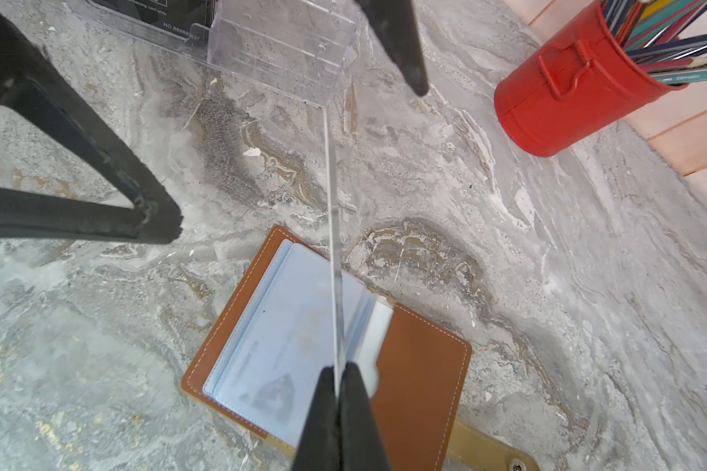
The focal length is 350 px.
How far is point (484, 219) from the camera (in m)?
0.314
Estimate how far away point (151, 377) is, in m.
0.199
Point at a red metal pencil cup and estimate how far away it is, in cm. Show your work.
Pixel: (580, 84)
Endpoints: (540, 47), (608, 124)
Apparent size = √((608 - 540)² + (124 - 47)²) = 103 px
Real size ≈ 8.5 cm
Distance from the camera = focal length × real size / apparent size = 350 × 8.5 / 103 = 28.9 cm
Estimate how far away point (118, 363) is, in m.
0.196
